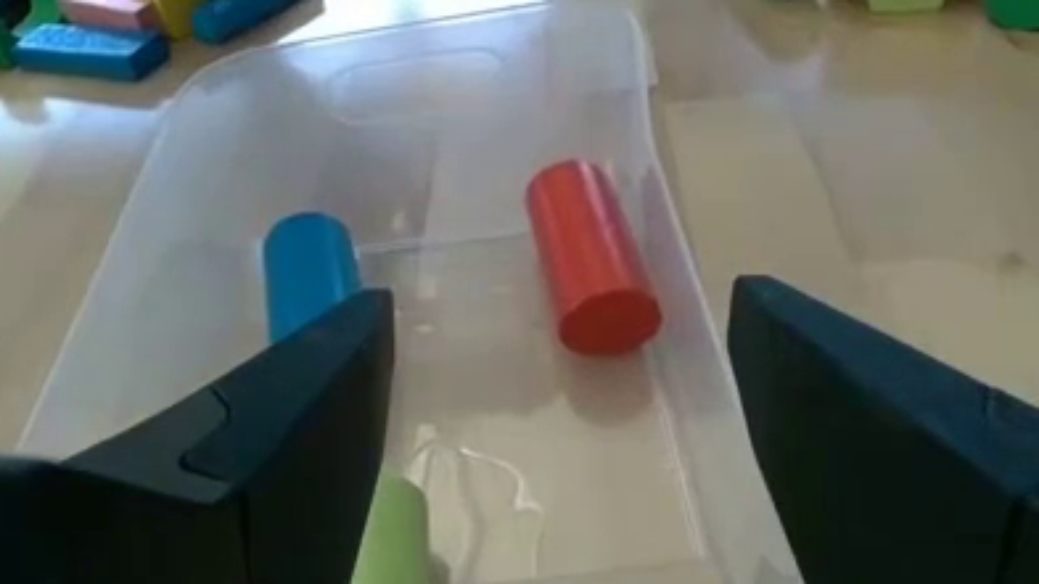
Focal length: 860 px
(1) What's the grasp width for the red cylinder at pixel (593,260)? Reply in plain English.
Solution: To fit around the red cylinder at pixel (593,260), the fingers should spread 2.8 cm.
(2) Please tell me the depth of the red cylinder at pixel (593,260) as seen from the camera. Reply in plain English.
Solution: The distance from the camera to the red cylinder at pixel (593,260) is 24.2 cm.
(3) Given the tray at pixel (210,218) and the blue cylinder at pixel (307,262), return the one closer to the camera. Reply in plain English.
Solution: Of the two, the tray at pixel (210,218) and the blue cylinder at pixel (307,262), the one nearest the camera is the blue cylinder.
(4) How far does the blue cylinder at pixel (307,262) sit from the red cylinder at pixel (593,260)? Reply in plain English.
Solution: The real-world distance between the red cylinder at pixel (593,260) and the blue cylinder at pixel (307,262) is approximately 8.6 cm.
